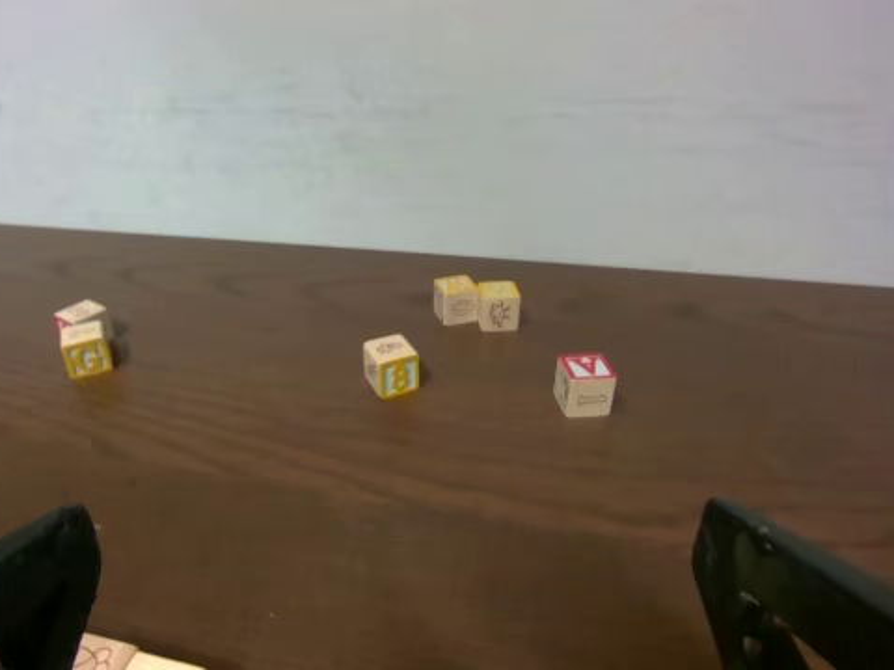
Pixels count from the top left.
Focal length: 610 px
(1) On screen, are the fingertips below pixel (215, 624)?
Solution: no
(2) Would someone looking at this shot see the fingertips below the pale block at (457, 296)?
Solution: yes
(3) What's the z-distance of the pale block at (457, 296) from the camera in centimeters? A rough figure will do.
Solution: 48
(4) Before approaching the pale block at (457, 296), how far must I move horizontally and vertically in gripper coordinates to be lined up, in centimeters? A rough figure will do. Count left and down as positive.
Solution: -6, 10
